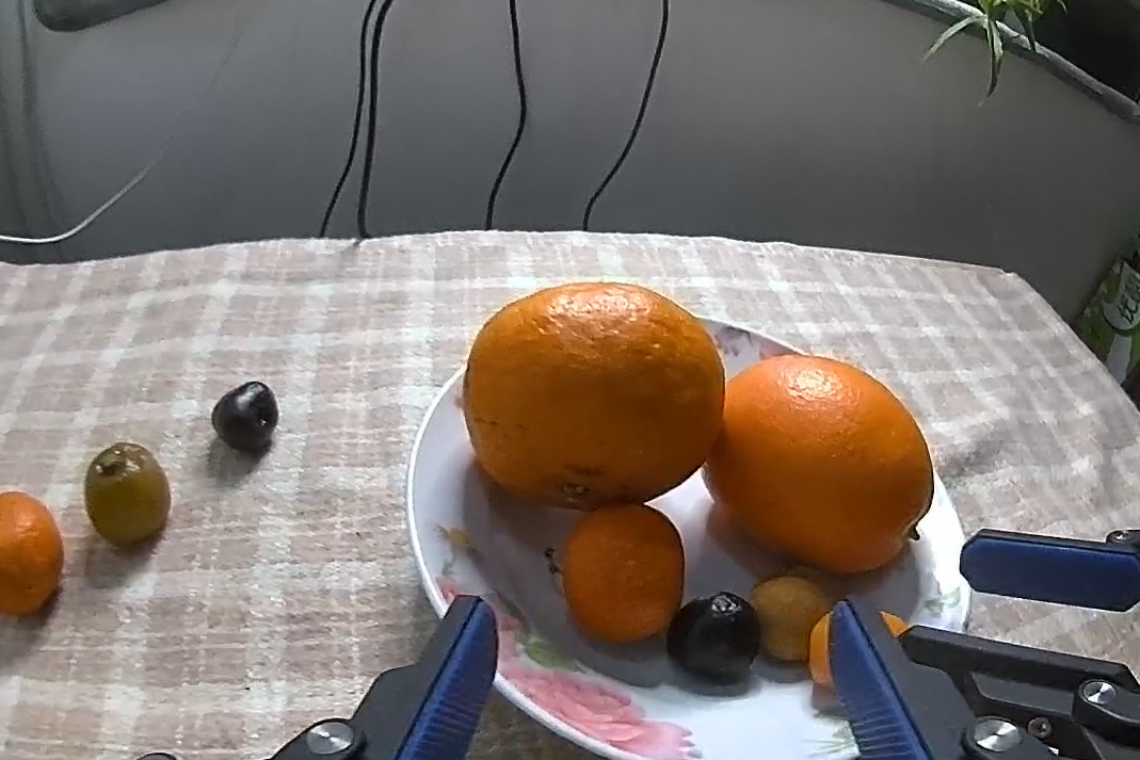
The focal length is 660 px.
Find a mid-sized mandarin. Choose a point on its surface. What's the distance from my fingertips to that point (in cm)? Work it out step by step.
Where the fingertips would meet: pixel (663, 609), depth ~ 13.1 cm
Mid-sized mandarin: pixel (624, 572), depth ~ 16.6 cm
Ahead = object depth - fingertip depth = 16.6 - 13.1 = 3.5 cm
Right of the fingertips ~ -1.0 cm
Down from the fingertips ~ 0.0 cm
Distance = sqrt(ahead**2 + right**2 + down**2) = sqrt(3.5**2 + (-1.0)**2 + 0.0**2) = 3.6 cm
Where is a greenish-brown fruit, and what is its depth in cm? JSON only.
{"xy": [128, 492], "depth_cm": 15.3}
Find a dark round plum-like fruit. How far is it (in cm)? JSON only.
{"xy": [715, 636], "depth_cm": 17.1}
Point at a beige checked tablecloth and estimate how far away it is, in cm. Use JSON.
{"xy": [144, 327], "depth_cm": 22.5}
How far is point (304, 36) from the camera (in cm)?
32.1
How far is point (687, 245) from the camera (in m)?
0.371
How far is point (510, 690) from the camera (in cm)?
13.7
